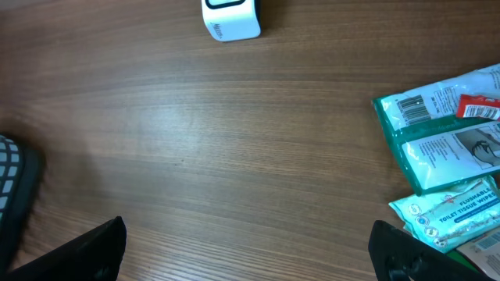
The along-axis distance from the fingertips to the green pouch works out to 20 centimeters.
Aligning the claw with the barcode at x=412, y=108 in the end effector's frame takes 21 centimeters to the right and 3 centimeters down.
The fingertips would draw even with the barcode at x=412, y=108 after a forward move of 25 centimeters.
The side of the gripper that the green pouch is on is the right.
